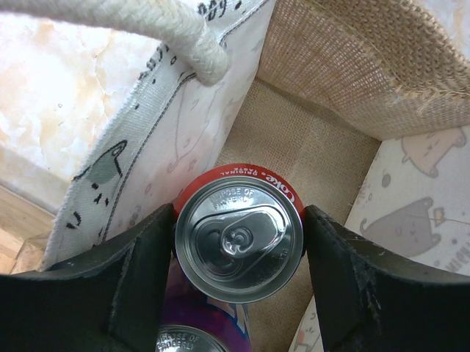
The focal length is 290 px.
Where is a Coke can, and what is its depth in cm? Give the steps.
Location: (239, 236)
Edge pixels: (238, 164), (238, 303)
Size in pixels = 303 - 164 = 139 px
Actual size: about 5.9 cm
Distance = focal length * actual size / size in pixels = 290 * 5.9 / 139 = 12.3 cm
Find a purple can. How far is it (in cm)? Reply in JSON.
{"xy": [200, 323], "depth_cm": 12.1}
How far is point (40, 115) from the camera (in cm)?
23.1
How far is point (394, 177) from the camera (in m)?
0.188
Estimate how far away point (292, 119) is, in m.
0.231
